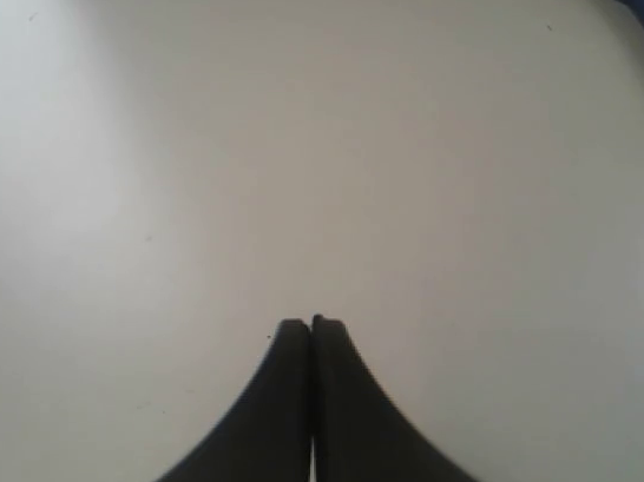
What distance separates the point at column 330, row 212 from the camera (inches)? 11.2 in.
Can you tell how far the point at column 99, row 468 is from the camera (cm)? 21.2 cm.
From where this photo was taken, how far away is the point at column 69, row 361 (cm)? 23.9 cm.
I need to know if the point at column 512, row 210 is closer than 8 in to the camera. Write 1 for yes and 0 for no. 0
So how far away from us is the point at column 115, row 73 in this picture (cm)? 37.1 cm.
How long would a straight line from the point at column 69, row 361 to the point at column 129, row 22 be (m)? 0.271 m.
